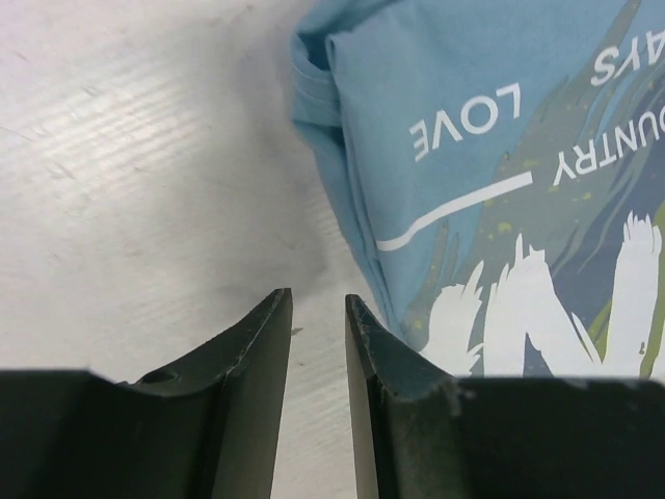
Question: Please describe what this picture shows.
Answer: The picture shows a close view of a blue printed fabric item, apparently a garment, lying on a pale surface, with two dark gripper fingers in the foreground.

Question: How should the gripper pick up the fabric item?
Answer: It should pinch a fold or edge of the fabric gently and lift it slowly.

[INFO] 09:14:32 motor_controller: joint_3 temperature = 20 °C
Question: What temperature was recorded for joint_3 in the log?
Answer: 20 °C

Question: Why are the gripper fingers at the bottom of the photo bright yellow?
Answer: The gripper fingers are not yellow; they are black.

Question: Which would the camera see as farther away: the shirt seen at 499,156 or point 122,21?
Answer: The shirt seen at 499,156.

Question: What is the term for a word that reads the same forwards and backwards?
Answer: Such a word is called a palindrome.

